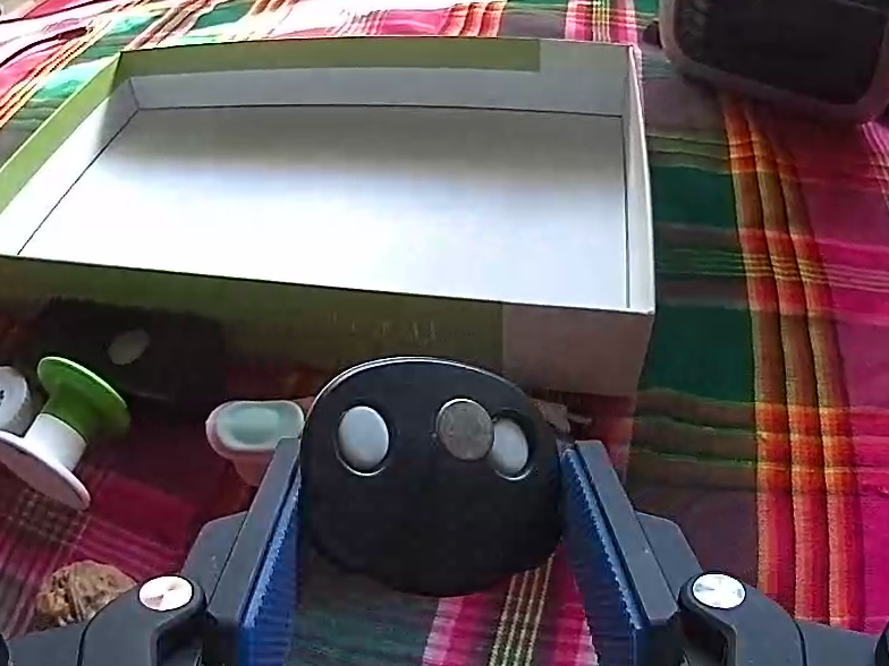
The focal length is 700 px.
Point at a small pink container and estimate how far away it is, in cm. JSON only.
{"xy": [252, 430], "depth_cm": 16.5}
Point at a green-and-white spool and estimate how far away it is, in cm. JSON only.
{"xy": [64, 430], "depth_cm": 16.7}
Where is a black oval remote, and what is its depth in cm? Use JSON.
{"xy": [431, 488], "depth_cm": 10.7}
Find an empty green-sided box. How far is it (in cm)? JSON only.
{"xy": [323, 203], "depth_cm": 25.8}
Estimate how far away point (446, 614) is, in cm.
15.1
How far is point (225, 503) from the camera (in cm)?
17.5
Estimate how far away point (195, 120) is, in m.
0.31
